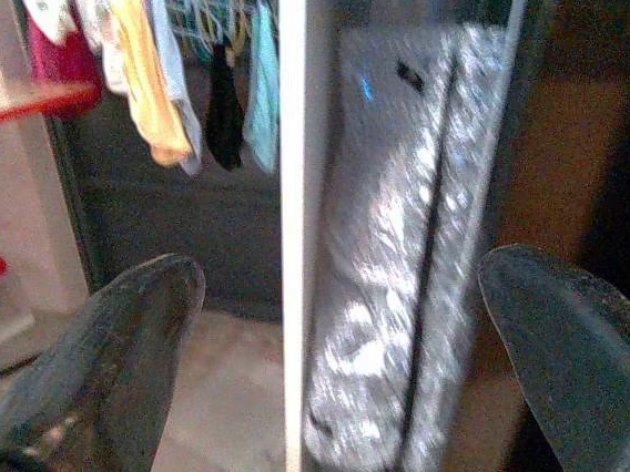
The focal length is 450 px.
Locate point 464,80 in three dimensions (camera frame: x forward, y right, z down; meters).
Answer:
(0.292, 0.097, -0.101)

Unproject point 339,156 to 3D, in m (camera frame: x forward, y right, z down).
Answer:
(0.425, 0.023, -0.075)

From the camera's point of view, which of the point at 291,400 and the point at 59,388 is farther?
the point at 291,400

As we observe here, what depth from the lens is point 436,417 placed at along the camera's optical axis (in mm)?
384

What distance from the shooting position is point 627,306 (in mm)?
71

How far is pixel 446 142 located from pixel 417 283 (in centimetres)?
11.3

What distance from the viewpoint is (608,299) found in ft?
0.234

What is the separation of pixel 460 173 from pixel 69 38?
37.03 inches

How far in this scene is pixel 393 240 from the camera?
37.6cm

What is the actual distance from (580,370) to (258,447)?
1001 millimetres

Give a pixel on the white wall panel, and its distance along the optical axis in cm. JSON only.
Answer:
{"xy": [293, 192], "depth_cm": 38.4}

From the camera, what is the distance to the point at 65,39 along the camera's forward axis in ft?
3.043

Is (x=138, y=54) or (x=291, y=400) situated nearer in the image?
(x=291, y=400)

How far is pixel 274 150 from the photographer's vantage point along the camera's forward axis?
0.991 m

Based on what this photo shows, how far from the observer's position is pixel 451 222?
332 mm

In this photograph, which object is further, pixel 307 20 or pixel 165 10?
pixel 165 10

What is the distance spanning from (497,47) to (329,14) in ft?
0.513

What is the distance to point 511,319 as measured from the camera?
91 millimetres
